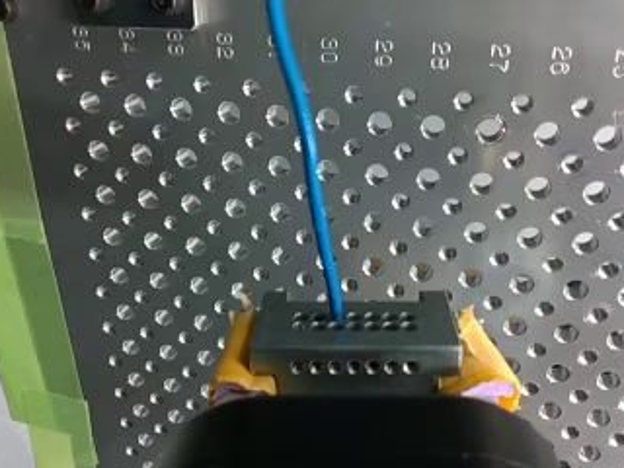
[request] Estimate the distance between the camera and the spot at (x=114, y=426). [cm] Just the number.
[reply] 32.6
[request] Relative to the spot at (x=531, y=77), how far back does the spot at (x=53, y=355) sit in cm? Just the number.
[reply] 11.6
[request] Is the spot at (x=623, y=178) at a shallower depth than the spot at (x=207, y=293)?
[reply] yes
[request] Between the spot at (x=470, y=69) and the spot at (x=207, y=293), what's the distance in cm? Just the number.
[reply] 15.0
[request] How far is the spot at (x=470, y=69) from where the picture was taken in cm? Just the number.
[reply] 20.4
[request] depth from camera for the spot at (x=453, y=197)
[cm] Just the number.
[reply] 22.4
